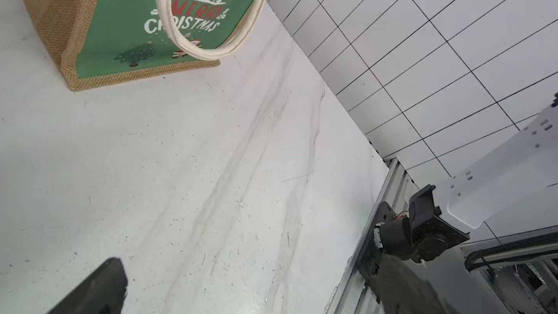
How far is the bag @ 136,9 displaced sideways from the gripper fingers? Round it. Tell me briefly.
Laterally, the bag @ 136,9 lies away from the gripper tips by 4 in left.
How far in the gripper's pointing direction does the bag @ 136,9 lie beyond the fingertips? Round it. Tell me briefly.
Looking down the gripper's axis, the fingertips are behind the bag @ 136,9 by 9 in.
In camera terms, does the TCP go up or down to point at the bag @ 136,9? Tell me briefly.
In this camera frame, the fingers aim at the bag @ 136,9 once they move up.
